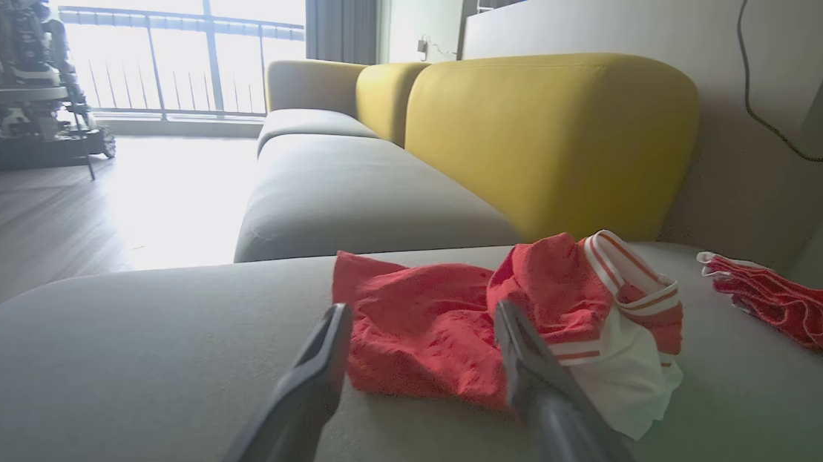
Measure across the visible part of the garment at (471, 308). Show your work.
True span ~ 29.2 cm
Edge pixels: (333, 285), (680, 345)
Span in pixels = sqrt((680 - 333)**2 + (345 - 285)**2) = 352 px
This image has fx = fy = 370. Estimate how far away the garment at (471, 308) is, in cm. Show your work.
Depth = focal length * true span / span in pixels = 370 * 29.2 / 352 = 30.7 cm
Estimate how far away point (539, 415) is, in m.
0.075
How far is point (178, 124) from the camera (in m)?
3.225
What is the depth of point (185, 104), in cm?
336.0
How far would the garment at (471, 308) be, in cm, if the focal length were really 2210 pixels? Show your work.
Depth = focal length * true span / span in pixels = 2210 * 29.2 / 352 = 183.3 cm
